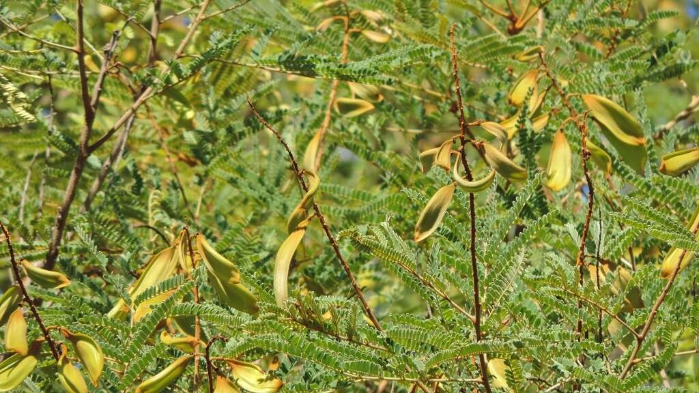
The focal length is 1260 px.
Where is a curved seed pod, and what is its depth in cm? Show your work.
Pixel: (287, 260)
Edges: (277, 303), (301, 221)
Apparent span = √((301 - 277)² + (303 - 221)²) = 85 px
Actual span ≈ 6.0 cm
Depth = focal length · actual span / apparent span = 1260 · 6.0 / 85 = 88.9 cm
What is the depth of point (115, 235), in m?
1.148
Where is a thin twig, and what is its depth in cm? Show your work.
Pixel: (321, 220)
Edges: (250, 101), (379, 329)
Apparent span = √((379 - 250)² + (329 - 101)²) = 262 px
Actual span ≈ 18.8 cm
Depth = focal length · actual span / apparent span = 1260 · 18.8 / 262 = 90.4 cm
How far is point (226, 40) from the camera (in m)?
1.042
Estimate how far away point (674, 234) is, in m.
0.862
